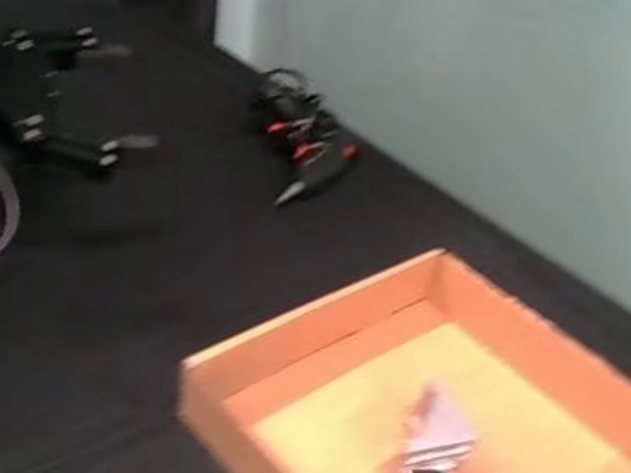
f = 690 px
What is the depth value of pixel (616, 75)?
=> About 76.6 cm
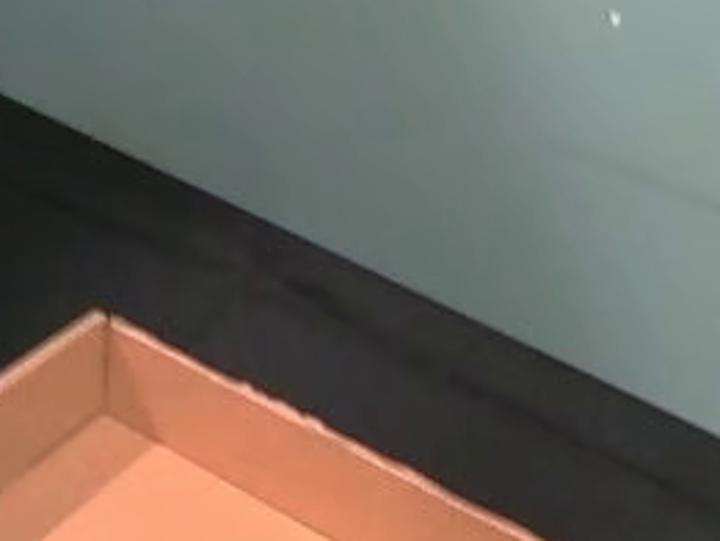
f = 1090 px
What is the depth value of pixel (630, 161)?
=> About 67.2 cm
